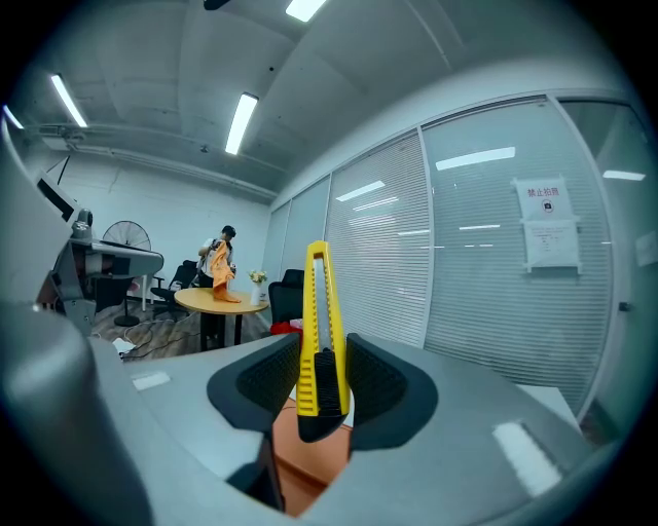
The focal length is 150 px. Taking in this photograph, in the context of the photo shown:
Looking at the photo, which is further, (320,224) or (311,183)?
(311,183)

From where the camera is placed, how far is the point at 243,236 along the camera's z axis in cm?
308.3

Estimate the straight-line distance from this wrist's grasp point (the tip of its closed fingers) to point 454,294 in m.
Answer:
0.90

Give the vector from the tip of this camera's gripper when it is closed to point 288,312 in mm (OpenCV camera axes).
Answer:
(-344, 417, 1222)

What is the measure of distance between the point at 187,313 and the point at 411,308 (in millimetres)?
3316

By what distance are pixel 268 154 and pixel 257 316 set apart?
346.6cm

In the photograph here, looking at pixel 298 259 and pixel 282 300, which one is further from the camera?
pixel 298 259

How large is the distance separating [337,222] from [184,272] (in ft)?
9.50

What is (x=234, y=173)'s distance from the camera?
2906 millimetres

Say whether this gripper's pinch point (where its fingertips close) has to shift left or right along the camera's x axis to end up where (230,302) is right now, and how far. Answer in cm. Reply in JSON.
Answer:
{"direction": "left", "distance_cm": 91.1}

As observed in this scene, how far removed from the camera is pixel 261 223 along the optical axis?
3327 mm

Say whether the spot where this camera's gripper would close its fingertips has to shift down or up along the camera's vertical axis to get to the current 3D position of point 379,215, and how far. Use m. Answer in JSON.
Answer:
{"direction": "up", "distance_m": 0.398}

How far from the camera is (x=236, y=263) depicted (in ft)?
9.79

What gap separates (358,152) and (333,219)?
2.456ft

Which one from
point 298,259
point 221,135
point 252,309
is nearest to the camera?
point 252,309

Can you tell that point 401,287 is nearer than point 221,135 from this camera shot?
Yes

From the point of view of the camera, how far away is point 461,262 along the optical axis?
26.81 inches

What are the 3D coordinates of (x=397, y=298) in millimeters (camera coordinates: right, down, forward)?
(445, 245, 934)

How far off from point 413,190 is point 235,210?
3.36 m

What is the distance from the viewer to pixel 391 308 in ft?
3.13

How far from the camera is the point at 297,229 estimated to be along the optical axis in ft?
7.09

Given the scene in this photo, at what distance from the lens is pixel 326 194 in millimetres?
1736

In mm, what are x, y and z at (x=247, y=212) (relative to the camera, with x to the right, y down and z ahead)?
(-1780, -1068, 3144)

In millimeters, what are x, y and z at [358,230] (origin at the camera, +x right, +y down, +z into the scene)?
(256, -250, 1279)

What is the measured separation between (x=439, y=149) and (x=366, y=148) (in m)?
0.70

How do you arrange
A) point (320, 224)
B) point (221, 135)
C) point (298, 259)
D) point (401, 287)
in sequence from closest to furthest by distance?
1. point (401, 287)
2. point (320, 224)
3. point (298, 259)
4. point (221, 135)

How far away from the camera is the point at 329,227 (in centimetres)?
159.6
